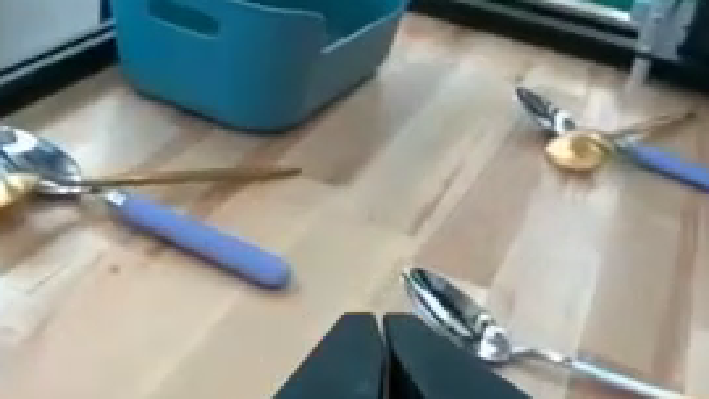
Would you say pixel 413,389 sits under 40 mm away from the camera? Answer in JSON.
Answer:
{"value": false}
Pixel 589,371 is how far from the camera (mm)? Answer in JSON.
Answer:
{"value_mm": 353}
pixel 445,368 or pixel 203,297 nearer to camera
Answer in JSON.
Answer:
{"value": "pixel 445,368"}
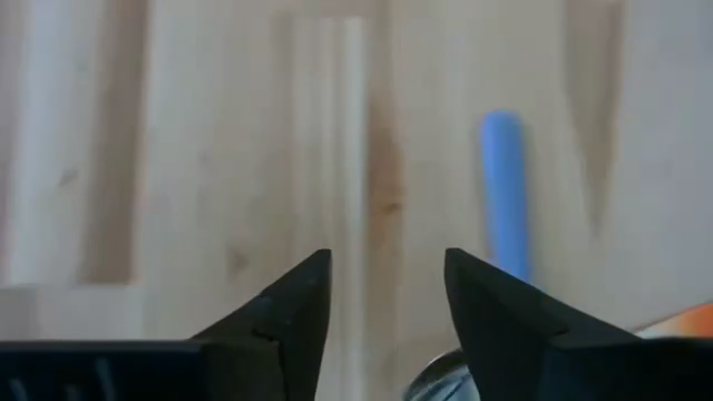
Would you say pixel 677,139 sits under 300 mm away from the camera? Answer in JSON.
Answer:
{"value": true}
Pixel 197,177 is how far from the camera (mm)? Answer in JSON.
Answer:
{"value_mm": 142}
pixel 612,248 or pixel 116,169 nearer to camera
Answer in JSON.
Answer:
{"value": "pixel 116,169"}
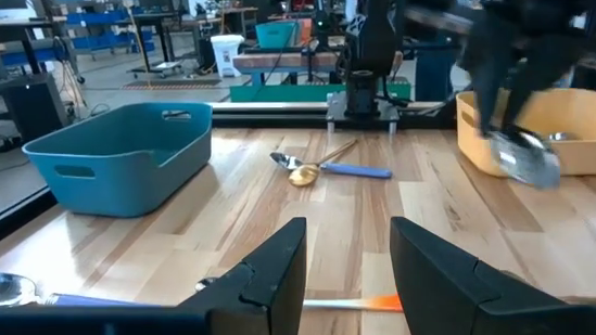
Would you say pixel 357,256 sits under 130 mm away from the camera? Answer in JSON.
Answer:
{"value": false}
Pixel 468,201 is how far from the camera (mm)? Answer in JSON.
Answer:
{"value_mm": 384}
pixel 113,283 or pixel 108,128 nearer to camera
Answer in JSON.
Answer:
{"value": "pixel 113,283"}
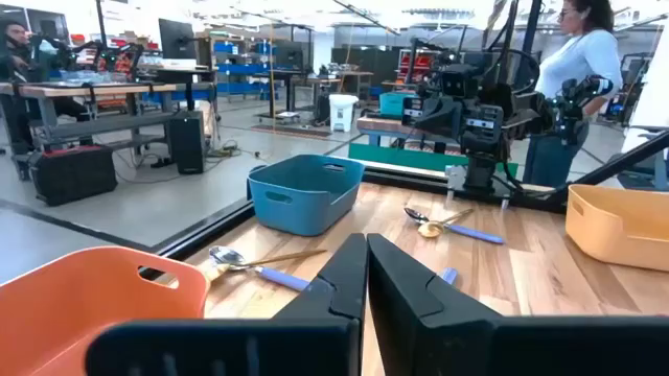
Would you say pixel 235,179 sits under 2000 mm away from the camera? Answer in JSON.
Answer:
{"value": false}
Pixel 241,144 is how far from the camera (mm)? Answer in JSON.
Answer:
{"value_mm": 4624}
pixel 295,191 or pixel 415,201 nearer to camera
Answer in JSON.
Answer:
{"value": "pixel 295,191"}
